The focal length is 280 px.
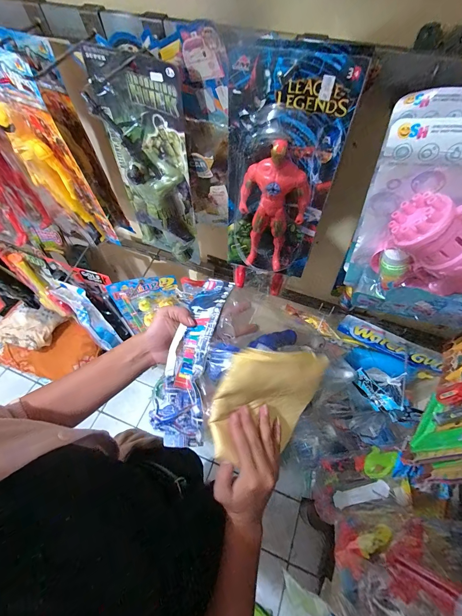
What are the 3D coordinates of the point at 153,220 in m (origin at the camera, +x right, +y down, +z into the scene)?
(-0.146, -0.164, 0.524)

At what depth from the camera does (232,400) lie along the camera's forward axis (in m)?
0.355

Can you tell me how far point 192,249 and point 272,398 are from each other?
38.1cm

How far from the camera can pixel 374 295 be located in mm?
424

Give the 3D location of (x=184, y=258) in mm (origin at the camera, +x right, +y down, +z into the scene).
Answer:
(-108, -115, 638)

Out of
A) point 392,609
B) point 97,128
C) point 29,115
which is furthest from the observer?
point 97,128

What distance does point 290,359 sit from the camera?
34.8 centimetres

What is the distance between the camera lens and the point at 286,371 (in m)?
0.346

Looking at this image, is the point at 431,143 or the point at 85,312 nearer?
the point at 431,143

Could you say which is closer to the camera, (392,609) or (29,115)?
(392,609)

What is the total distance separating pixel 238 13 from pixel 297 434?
3.854 ft

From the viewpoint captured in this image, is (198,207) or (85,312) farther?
(85,312)

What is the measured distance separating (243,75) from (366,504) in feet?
2.790

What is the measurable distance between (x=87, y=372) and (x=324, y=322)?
1.855ft

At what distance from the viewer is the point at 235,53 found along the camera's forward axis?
11.77 inches

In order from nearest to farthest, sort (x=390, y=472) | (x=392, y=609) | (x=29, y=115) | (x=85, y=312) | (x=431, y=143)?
1. (x=431, y=143)
2. (x=392, y=609)
3. (x=29, y=115)
4. (x=390, y=472)
5. (x=85, y=312)

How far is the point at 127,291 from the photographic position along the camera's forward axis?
0.814 metres

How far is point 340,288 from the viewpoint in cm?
69.2

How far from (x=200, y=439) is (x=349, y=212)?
0.489 meters

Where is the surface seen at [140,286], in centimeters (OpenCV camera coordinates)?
(-26.5, -6.3, 81.1)

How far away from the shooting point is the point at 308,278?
0.736 m

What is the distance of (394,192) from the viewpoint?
32.6 cm

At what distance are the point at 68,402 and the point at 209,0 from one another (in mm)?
581
